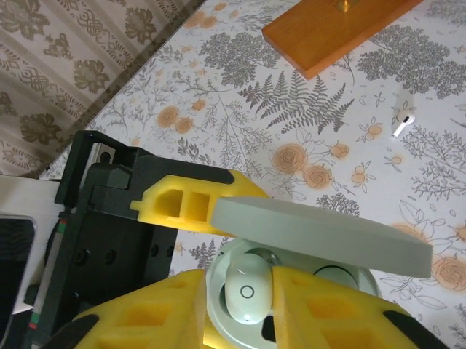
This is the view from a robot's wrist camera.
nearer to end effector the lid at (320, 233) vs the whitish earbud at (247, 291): the whitish earbud
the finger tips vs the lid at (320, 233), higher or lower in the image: lower
